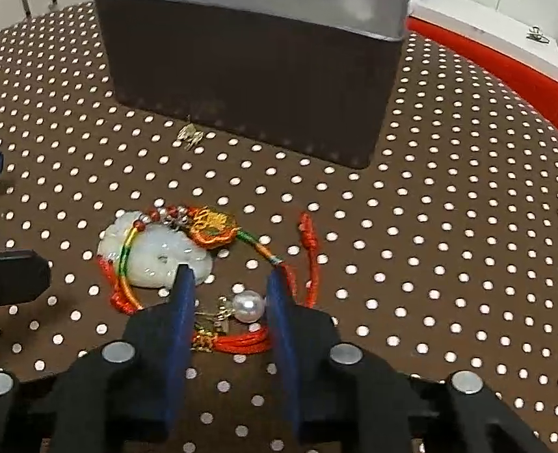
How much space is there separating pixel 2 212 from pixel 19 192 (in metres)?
0.013

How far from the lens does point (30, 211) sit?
0.154m

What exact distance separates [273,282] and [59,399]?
68mm

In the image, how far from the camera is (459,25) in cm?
106.0

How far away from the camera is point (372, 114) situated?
16.0 cm

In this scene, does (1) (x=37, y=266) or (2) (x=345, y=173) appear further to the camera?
(2) (x=345, y=173)

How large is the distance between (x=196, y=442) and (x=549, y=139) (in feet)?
0.833

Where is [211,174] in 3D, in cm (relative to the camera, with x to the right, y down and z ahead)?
(-3.0, -2.3, 17.7)

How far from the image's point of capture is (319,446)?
11.5 cm

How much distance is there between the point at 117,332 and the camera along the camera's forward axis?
0.423 feet

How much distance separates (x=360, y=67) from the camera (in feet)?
0.471

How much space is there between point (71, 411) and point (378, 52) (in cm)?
14.4

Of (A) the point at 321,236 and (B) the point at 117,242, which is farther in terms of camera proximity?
(A) the point at 321,236

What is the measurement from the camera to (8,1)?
1.780ft

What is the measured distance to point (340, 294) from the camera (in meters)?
0.149

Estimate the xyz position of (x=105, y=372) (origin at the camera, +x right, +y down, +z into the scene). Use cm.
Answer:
(-3.3, 2.9, 7.0)

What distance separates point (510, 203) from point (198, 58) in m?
0.168

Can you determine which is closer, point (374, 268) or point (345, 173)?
point (374, 268)

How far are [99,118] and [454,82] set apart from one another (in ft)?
0.726

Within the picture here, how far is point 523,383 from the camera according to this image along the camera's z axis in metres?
0.129

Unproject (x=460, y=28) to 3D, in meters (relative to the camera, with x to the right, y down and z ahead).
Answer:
(0.593, -0.596, 1.064)

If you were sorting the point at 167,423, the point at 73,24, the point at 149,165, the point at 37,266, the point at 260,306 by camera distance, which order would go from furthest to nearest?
the point at 73,24, the point at 149,165, the point at 260,306, the point at 37,266, the point at 167,423

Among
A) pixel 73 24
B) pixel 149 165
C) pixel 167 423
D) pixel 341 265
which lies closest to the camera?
pixel 167 423
